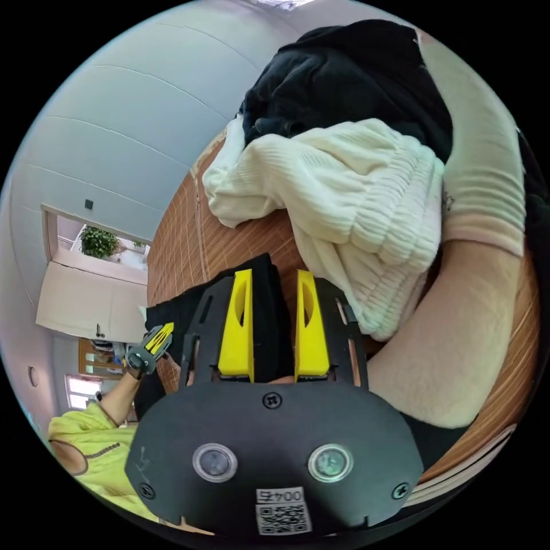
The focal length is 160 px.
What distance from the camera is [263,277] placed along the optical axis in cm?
24.0

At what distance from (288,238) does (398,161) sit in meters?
0.223

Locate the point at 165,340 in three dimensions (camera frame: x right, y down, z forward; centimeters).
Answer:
(-43.4, 23.6, 50.3)

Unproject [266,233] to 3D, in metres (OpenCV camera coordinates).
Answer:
(-0.025, -0.100, 0.339)

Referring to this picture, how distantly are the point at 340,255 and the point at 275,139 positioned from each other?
0.563ft

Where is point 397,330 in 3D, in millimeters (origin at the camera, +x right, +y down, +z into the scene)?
(143, 61, 153)

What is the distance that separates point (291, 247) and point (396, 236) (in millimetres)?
204

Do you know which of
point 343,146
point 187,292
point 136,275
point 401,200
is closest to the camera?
point 401,200

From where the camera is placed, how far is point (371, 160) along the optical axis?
0.419ft

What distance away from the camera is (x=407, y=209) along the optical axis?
0.328 feet

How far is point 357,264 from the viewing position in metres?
0.163

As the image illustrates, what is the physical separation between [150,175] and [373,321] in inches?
84.99

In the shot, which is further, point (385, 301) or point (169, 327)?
point (169, 327)

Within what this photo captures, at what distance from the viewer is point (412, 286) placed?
14.9cm

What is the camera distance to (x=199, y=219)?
59.0cm

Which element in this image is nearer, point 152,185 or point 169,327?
point 169,327

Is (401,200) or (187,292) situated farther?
(187,292)

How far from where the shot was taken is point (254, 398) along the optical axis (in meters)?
0.045

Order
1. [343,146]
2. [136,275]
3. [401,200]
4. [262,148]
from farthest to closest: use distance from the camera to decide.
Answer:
1. [136,275]
2. [262,148]
3. [343,146]
4. [401,200]

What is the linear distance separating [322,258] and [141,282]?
10.982 ft

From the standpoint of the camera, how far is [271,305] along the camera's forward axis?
23.8 cm

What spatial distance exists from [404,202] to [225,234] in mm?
425

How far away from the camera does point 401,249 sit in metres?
0.105
